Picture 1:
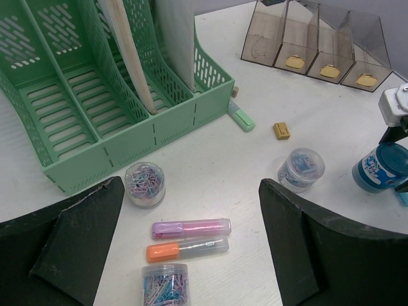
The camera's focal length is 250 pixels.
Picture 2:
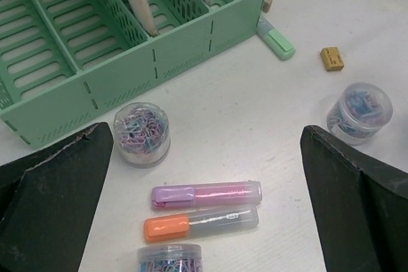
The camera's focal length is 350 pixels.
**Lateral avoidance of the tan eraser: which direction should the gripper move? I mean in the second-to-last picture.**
left

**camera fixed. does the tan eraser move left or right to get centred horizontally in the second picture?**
left

